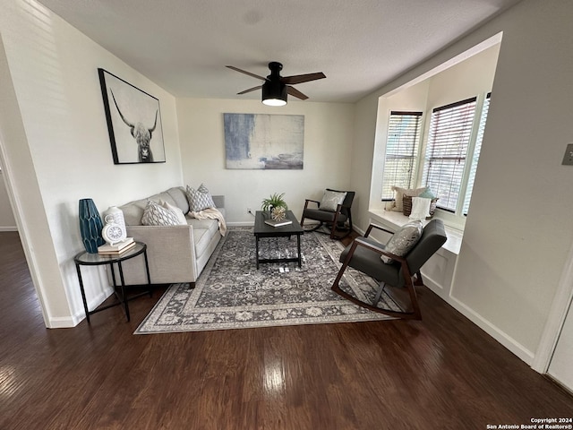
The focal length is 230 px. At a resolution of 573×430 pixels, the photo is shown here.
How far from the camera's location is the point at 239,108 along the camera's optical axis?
4.27 meters

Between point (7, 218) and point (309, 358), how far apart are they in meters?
5.72

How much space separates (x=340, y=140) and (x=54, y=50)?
4.05 m

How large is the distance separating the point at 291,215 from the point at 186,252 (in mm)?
1711

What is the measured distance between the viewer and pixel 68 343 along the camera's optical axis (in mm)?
1728

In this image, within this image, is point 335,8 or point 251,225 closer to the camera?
point 335,8

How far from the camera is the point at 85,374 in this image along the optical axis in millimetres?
1489

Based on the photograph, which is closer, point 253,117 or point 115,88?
point 115,88

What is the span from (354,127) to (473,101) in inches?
77.1

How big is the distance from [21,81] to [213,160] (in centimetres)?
295

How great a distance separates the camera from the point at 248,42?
2143 mm

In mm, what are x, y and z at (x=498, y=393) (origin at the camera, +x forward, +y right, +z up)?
(1387, 1273, -1074)

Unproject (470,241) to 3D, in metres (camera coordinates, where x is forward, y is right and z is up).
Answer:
(2.02, 1.61, -0.23)

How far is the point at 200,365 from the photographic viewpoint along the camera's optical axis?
156 cm

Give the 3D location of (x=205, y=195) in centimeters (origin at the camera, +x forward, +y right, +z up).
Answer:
(385, -135, 32)

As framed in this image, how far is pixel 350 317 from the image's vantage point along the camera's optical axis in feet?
6.64

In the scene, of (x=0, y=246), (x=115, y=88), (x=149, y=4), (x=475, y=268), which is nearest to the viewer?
(x=149, y=4)

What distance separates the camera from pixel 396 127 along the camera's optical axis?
3781 millimetres

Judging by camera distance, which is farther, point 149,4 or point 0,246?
point 0,246

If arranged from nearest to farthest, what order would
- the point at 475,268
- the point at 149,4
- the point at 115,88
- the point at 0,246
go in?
the point at 149,4 → the point at 475,268 → the point at 115,88 → the point at 0,246

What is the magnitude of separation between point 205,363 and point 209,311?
0.55 m

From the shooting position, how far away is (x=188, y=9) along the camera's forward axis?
1682 mm

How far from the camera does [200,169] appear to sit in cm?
448
